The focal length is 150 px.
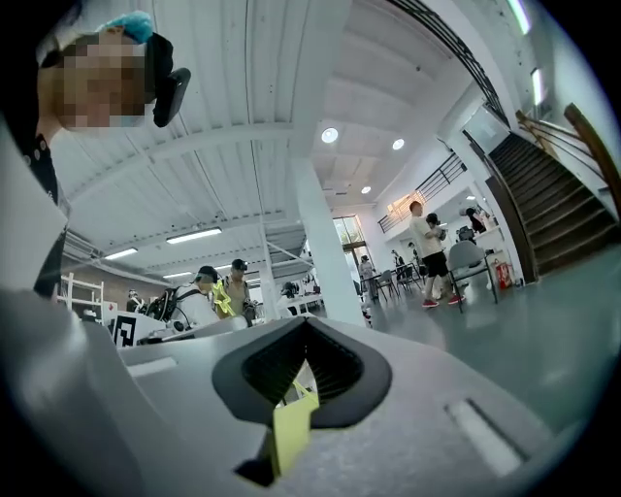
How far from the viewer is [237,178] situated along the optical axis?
1993mm

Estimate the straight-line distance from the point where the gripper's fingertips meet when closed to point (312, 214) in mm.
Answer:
1379

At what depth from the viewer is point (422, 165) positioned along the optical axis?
15.552 feet

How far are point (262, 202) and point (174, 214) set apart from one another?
5.694 ft

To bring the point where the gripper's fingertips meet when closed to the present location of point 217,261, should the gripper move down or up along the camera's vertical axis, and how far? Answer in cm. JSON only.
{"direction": "down", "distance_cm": 52.1}

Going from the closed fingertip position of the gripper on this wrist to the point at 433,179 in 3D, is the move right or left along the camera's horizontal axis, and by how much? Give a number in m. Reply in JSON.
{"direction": "right", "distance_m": 4.846}

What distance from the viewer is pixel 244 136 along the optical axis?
1269 millimetres

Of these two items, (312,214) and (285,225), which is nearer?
(312,214)

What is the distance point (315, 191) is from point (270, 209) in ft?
5.587

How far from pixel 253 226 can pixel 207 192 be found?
4.177 ft

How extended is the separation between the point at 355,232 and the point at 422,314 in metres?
5.033

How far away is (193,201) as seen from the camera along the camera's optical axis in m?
2.086

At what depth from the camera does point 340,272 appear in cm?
126.5

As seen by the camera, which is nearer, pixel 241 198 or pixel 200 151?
pixel 200 151

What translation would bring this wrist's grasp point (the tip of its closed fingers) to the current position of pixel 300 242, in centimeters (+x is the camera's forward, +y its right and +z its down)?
(218.0, -12.7, -7.7)

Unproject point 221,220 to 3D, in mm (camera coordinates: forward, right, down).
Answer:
(2843, -1853, -487)

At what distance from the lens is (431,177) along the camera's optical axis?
14.639ft

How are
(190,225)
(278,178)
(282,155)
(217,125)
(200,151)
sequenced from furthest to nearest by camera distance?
(190,225)
(278,178)
(282,155)
(200,151)
(217,125)

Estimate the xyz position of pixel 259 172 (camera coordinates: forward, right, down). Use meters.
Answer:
(2.027, -0.742, -1.077)

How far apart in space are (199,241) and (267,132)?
10.937 ft

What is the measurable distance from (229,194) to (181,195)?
800 millimetres

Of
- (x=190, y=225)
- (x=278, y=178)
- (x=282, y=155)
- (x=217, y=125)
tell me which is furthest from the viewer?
(x=190, y=225)

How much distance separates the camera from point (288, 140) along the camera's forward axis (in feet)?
5.428

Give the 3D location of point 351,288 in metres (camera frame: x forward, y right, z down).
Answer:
(1.213, 0.371, 0.390)

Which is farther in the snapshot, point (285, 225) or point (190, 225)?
point (190, 225)

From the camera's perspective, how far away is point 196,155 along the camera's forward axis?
141.7 cm

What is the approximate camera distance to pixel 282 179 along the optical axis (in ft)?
7.515
